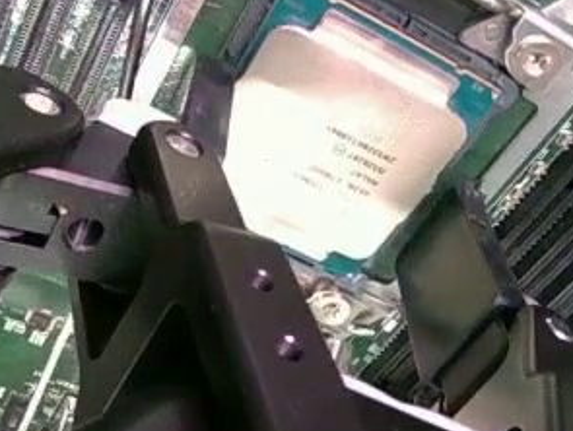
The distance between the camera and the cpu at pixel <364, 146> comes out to 5.8 inches.
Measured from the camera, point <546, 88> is 5.7 inches away.
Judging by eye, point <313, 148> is 5.8 inches from the camera.
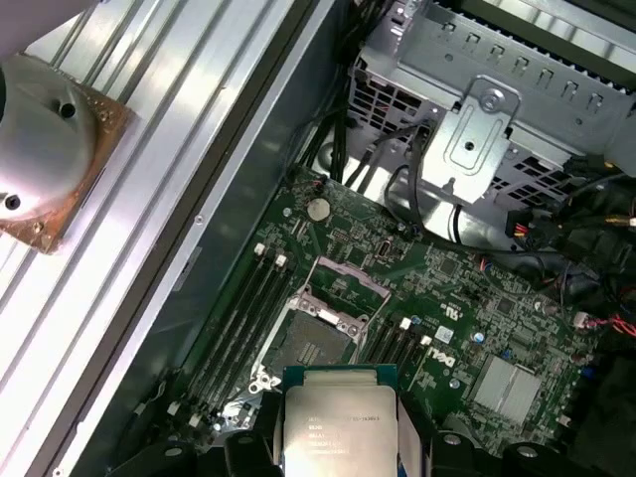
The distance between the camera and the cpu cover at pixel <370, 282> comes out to 13.4 inches.
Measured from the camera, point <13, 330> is 14.1 inches away.
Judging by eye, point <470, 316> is 13.2 inches from the camera.
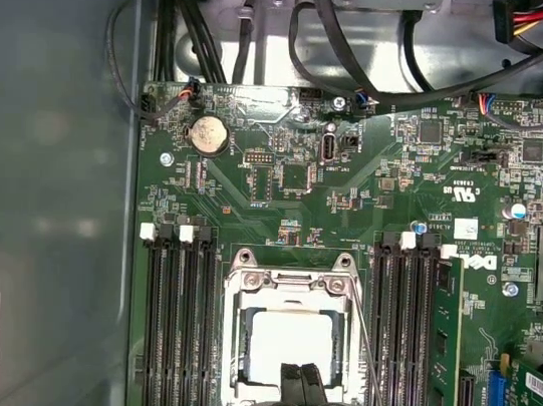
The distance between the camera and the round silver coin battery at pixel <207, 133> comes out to 8.6 inches.
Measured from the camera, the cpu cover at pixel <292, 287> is 8.4 inches away.
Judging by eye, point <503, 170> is 8.6 inches from the camera.
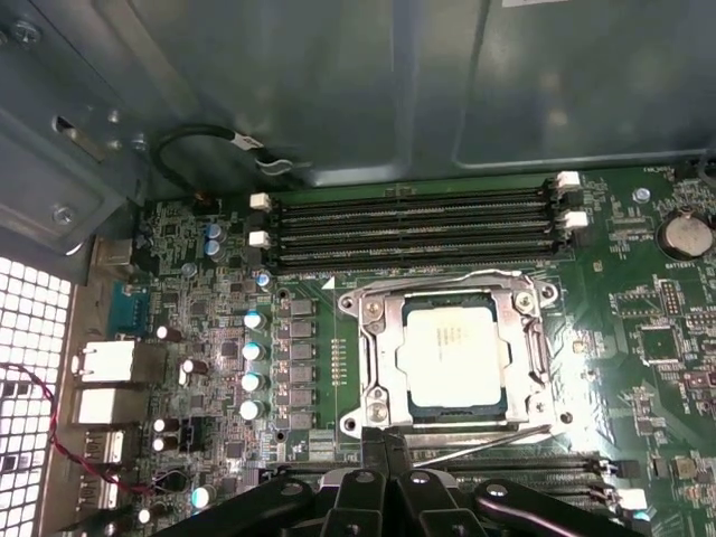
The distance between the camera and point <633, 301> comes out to 8.0 inches.
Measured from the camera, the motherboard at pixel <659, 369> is 7.6 inches away.
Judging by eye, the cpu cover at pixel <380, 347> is 8.0 inches from the camera.
